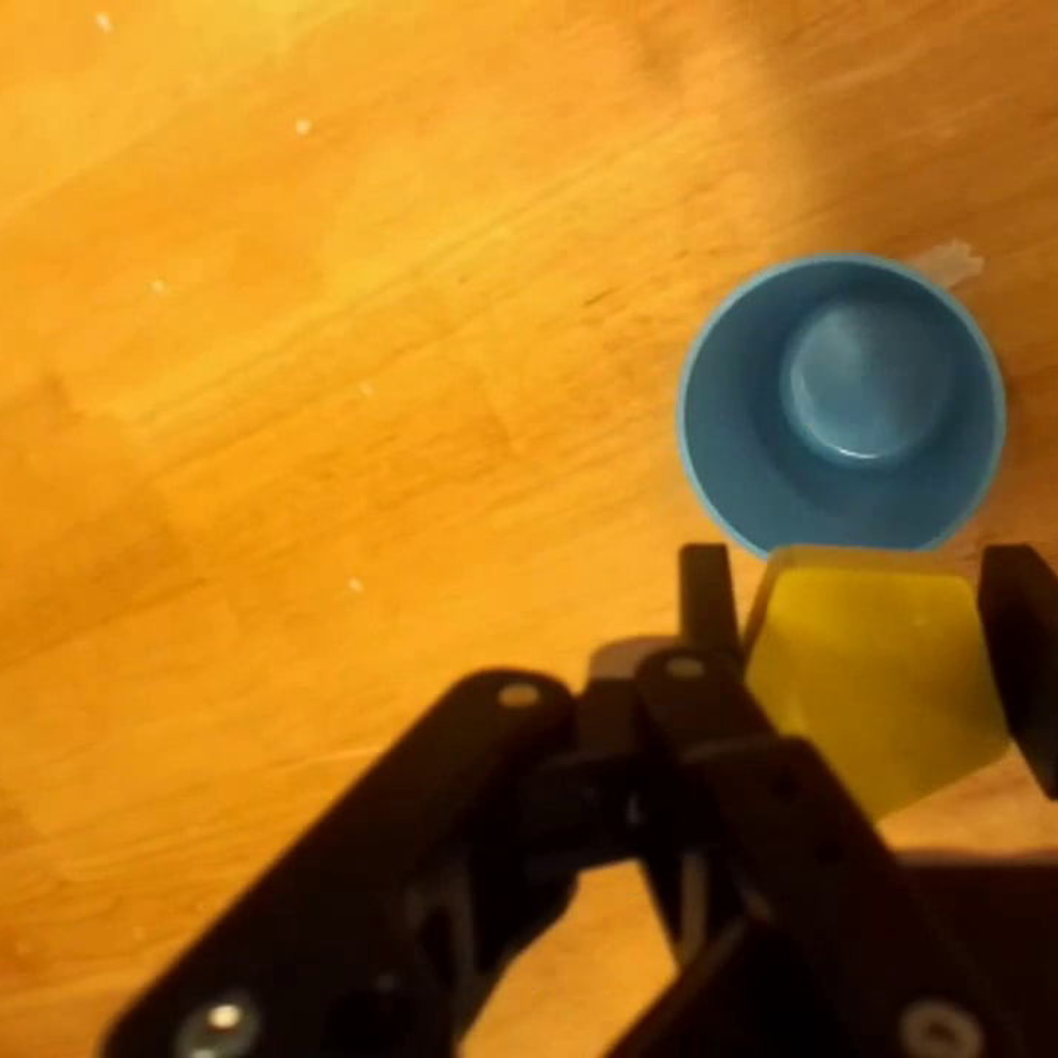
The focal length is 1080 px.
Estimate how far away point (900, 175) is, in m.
0.339
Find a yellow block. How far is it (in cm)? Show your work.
Pixel: (879, 689)
Opposite edges: (840, 550), (900, 811)
Size in pixels = √((900 − 840)² + (811 − 550)²) = 268 px
Real size ≈ 3.8 cm
Depth = focal length × real size / size in pixels = 1080 × 3.8 / 268 = 15.3 cm
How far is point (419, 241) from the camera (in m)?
0.390
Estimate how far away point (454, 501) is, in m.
0.412
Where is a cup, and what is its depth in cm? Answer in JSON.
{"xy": [844, 404], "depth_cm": 33.7}
